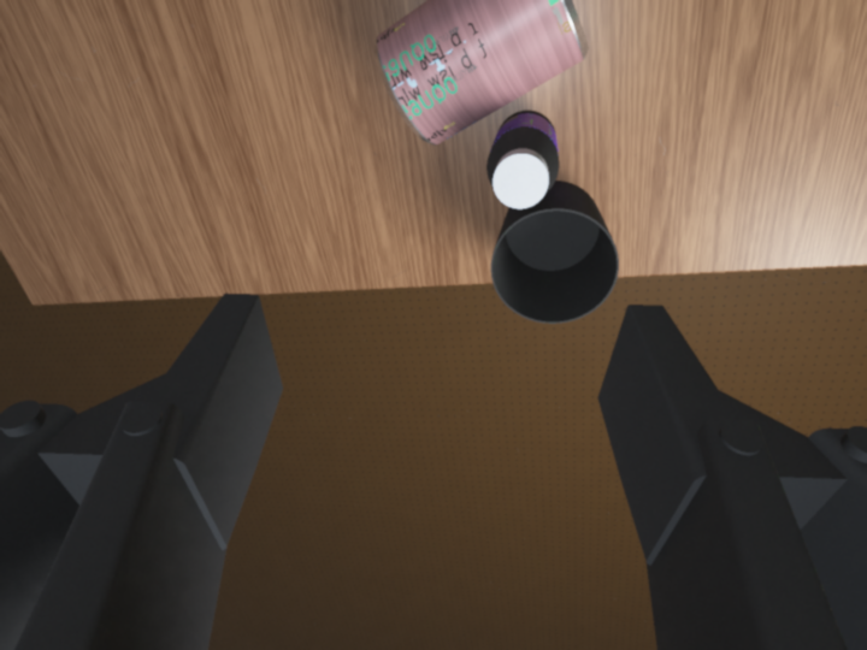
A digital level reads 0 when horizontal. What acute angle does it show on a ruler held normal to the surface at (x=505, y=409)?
~90°
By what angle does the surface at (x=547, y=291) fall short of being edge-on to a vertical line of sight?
~3°
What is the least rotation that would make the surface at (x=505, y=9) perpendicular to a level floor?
~77°
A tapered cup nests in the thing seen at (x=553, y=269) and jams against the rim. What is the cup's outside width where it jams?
~78 millimetres
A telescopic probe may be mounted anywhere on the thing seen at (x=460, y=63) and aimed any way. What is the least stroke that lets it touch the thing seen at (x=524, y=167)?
~11 millimetres
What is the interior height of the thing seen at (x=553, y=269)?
~76 millimetres
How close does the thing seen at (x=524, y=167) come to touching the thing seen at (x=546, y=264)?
~6 millimetres
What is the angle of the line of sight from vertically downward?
~32°
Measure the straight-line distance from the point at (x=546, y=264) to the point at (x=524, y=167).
~146 millimetres
